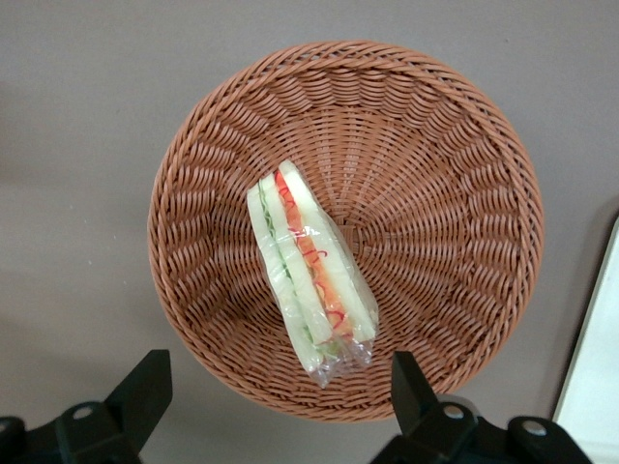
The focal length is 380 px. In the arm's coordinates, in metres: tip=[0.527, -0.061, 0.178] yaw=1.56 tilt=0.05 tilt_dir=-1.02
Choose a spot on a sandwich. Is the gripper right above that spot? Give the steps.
Sandwich: pixel (309, 272)
Where the gripper would land: (296, 300)
Offset right in the image ≈ 0.008 m
Offset up in the image ≈ 0.015 m
Image right, in the arm's axes = (cos(yaw), sin(yaw)) = (cos(1.56), sin(1.56)) = (0.011, 1.000)
Image up, in the arm's axes = (-sin(yaw), cos(yaw)) = (-1.000, 0.011)
Move = offset right × image right + offset up × image up = 0.008 × (0.011, 1.000) + 0.015 × (-1.000, 0.011) = (-0.015, 0.008) m
Goal = tip + move = (0.527, -0.061) + (-0.015, 0.008) = (0.512, -0.053) m
Distance to move = √((-0.015)² + 0.008²) = 0.017 m
Lined up (within 0.02 m)? 0.017 < 0.02, so yes
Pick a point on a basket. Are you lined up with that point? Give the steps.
Basket: pixel (435, 214)
Where the gripper would land: (296, 300)
Offset right in the image ≈ 0.109 m
Offset up in the image ≈ 0.040 m
Image right, in the arm's axes = (cos(yaw), sin(yaw)) = (cos(1.56), sin(1.56)) = (0.011, 1.000)
Image up, in the arm's axes = (-sin(yaw), cos(yaw)) = (-1.000, 0.011)
Move = offset right × image right + offset up × image up = 0.109 × (0.011, 1.000) + 0.040 × (-1.000, 0.011) = (-0.039, 0.109) m
Goal = tip + move = (0.527, -0.061) + (-0.039, 0.109) = (0.488, 0.048) m
Distance to move = √((-0.039)² + 0.109²) = 0.116 m
Lined up (within 0.02 m)? 0.116 ≥ 0.02, so no
